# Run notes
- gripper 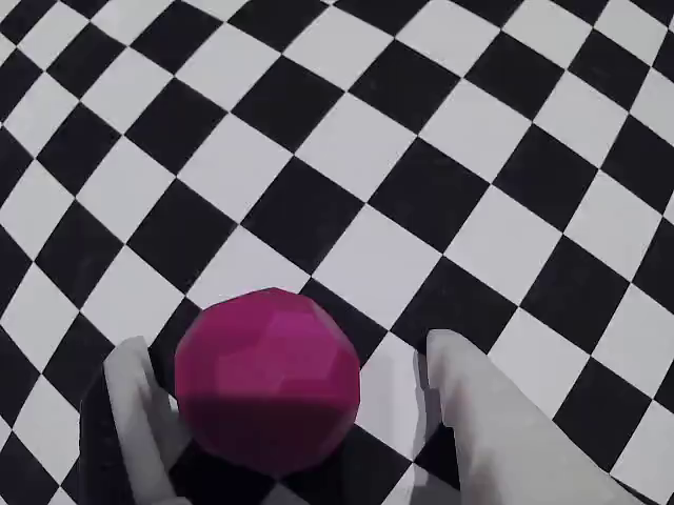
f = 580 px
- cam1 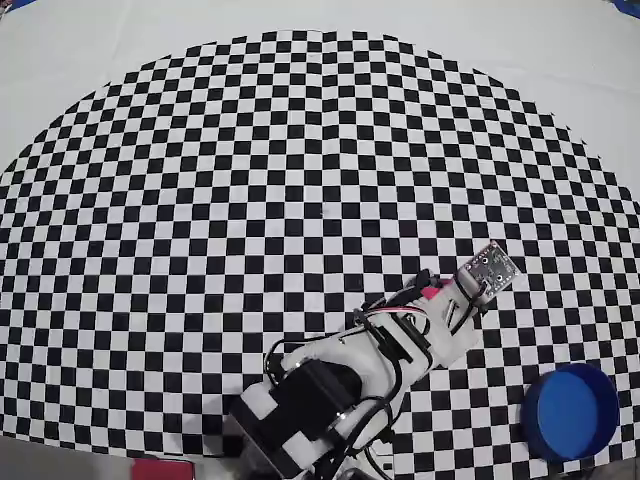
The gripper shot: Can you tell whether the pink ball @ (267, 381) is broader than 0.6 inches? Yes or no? yes
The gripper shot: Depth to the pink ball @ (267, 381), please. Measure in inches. 3.4 inches
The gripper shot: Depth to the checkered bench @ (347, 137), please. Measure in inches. 5.2 inches
